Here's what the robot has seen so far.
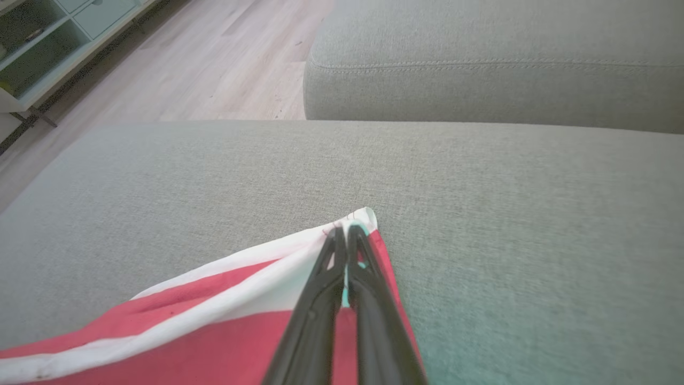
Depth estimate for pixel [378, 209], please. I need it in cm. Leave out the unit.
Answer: 18.5
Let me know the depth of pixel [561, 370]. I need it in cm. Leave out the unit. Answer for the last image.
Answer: 11.4
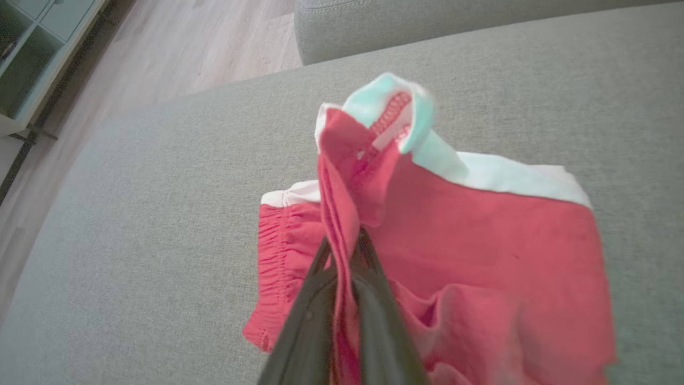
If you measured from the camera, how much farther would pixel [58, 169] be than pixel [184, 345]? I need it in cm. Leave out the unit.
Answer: 117.1
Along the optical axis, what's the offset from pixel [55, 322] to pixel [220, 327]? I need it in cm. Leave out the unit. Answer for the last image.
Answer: -9.8
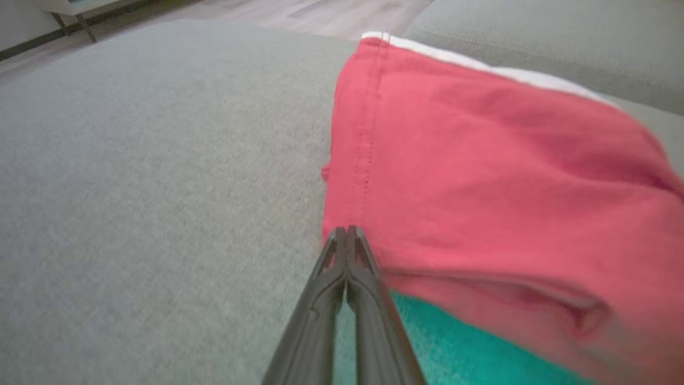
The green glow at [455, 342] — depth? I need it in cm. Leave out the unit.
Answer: 9.9
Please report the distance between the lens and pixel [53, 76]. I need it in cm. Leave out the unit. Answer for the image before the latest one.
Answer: 142.1
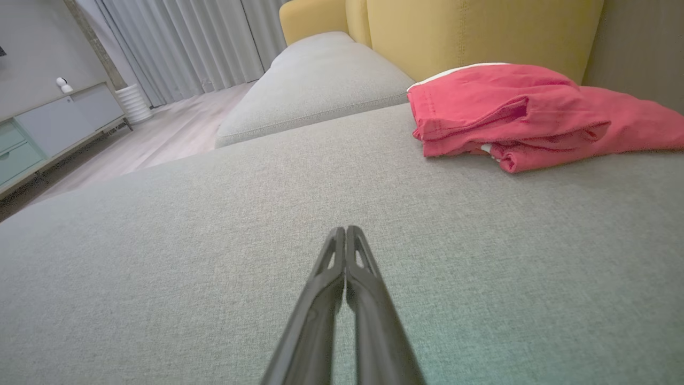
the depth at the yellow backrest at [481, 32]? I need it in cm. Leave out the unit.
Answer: 49.2
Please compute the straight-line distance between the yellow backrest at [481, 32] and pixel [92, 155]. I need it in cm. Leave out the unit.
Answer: 311.8
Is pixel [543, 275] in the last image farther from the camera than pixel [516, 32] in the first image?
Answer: no
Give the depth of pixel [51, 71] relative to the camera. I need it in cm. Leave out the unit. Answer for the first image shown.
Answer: 143.1
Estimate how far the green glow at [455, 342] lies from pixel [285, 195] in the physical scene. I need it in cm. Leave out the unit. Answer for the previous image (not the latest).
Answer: 10.4
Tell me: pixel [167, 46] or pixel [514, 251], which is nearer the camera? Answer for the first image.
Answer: pixel [514, 251]
